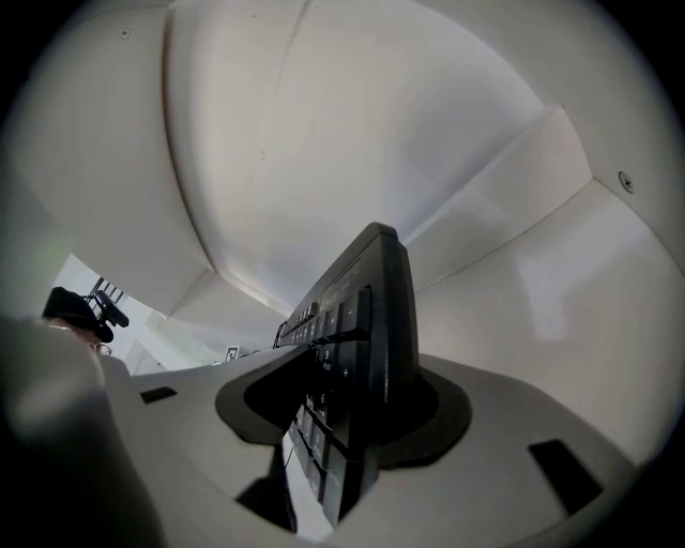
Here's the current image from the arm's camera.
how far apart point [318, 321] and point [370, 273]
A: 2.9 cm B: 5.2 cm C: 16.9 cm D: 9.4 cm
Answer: B
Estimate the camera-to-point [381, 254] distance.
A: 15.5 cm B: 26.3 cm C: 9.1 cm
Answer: C
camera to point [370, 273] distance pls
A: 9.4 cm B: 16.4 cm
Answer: A
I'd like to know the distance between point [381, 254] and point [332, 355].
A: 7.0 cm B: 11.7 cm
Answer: A
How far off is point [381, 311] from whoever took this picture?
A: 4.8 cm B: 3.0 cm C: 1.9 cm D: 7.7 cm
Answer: D
